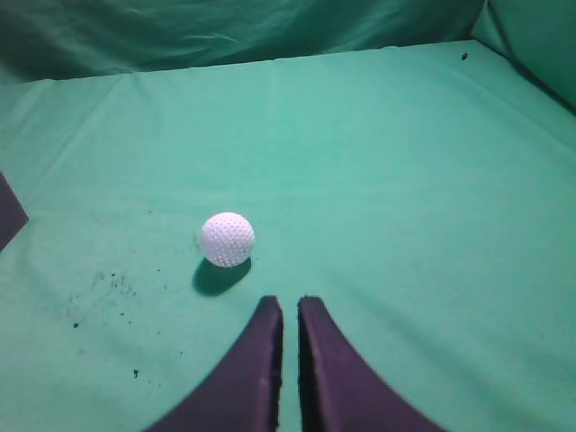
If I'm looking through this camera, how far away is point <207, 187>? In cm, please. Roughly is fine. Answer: From the viewpoint of this photo, point <207, 187> is 42 cm away.
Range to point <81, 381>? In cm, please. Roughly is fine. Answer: Relative to the camera, point <81, 381> sits at a depth of 27 cm.
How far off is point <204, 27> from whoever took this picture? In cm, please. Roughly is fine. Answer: From the viewpoint of this photo, point <204, 27> is 68 cm away.
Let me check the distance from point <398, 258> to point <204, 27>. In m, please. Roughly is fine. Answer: The distance from point <398, 258> to point <204, 27> is 0.52 m.
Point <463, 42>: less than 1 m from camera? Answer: yes
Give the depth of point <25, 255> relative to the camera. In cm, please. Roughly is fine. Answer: The estimated depth of point <25, 255> from the camera is 37 cm.
